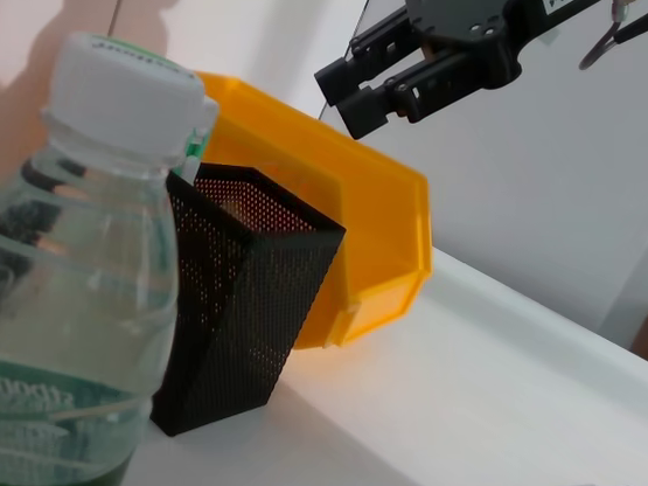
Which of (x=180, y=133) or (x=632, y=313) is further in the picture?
(x=632, y=313)

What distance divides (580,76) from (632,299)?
2.212 metres

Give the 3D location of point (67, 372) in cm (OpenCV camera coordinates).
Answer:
(-5.7, 2.9, 15.7)

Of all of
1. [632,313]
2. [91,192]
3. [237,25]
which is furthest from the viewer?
[632,313]

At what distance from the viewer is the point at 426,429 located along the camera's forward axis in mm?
434

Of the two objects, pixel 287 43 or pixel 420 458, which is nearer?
pixel 420 458

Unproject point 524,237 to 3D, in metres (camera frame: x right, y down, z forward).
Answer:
(0.231, -0.006, 0.829)

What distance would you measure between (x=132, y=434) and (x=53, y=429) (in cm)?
2.3

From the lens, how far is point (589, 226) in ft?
2.623

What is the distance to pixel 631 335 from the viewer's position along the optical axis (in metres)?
2.790

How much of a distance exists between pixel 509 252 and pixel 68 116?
746 mm

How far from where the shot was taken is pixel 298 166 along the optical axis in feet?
1.291

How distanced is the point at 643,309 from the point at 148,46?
261.7 cm

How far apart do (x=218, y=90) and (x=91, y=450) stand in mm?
421

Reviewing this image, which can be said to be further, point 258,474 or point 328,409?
point 328,409

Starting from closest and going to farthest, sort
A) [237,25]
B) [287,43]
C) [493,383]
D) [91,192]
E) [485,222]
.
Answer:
[91,192]
[493,383]
[237,25]
[287,43]
[485,222]

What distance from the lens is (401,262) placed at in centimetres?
50.9

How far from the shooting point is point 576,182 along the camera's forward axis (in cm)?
79.7

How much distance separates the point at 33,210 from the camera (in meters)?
0.152

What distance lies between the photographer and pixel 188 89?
150mm

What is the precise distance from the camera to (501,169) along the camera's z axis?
0.829 m

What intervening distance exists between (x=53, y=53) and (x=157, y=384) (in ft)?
1.174

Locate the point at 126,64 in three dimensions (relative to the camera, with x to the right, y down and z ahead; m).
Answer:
(-0.039, -0.035, 0.141)
